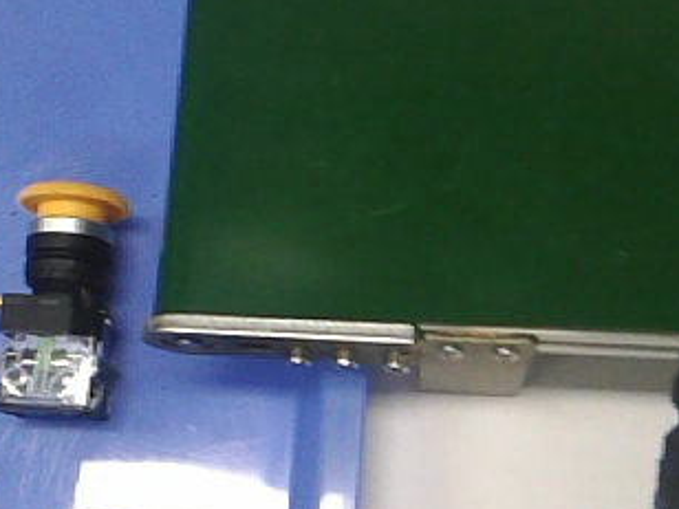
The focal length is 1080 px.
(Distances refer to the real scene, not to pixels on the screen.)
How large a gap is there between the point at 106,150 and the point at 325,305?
134mm

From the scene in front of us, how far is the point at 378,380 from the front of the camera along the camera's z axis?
0.372 metres

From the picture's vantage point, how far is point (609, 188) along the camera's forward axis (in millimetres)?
318

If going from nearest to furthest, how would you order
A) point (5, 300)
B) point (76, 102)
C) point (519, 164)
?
point (519, 164) < point (5, 300) < point (76, 102)

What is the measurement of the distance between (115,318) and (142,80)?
0.311 ft

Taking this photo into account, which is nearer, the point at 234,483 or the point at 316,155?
the point at 316,155

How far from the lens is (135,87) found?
41.0cm

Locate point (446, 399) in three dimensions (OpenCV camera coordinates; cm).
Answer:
(3.6, 4.9, 36.9)

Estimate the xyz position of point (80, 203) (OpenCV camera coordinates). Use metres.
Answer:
(-0.087, -0.017, 0.362)

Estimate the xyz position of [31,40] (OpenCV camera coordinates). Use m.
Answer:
(-0.120, -0.084, 0.419)

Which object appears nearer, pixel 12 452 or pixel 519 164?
pixel 519 164

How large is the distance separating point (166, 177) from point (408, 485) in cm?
14.1

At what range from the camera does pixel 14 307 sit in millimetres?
350

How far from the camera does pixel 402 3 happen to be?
34.3 cm

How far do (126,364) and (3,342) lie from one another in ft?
0.143

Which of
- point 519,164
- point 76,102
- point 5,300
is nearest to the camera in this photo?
point 519,164

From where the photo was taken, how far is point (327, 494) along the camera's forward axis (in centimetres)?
33.2

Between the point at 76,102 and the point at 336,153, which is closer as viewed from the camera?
the point at 336,153

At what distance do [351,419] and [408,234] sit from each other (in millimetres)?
64

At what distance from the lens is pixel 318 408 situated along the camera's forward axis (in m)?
0.344

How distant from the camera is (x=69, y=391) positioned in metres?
0.344

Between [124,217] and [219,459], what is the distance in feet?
0.295

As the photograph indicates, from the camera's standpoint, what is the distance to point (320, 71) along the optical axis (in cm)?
33.7
